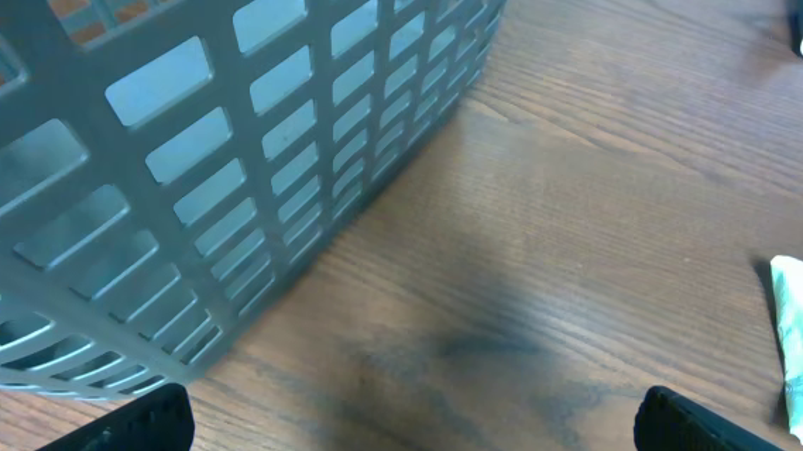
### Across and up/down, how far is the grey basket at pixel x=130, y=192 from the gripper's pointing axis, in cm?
Shift 7.3 cm to the left and 3.3 cm up.

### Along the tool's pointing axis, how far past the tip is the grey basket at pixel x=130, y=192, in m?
Around 0.043 m to go.

